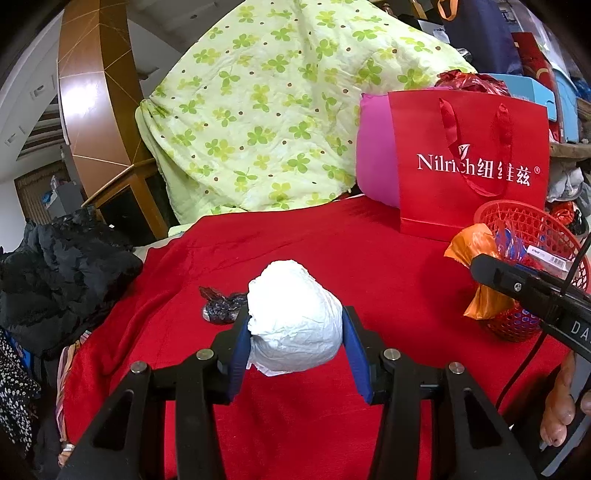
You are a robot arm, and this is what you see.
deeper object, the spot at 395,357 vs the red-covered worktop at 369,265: the red-covered worktop at 369,265
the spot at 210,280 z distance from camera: 23.7 in
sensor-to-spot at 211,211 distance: 41.5 in
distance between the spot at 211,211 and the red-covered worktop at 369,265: 33.7 in
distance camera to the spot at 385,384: 2.6 in
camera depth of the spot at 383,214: 24.3 in
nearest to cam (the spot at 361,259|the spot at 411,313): the spot at 411,313
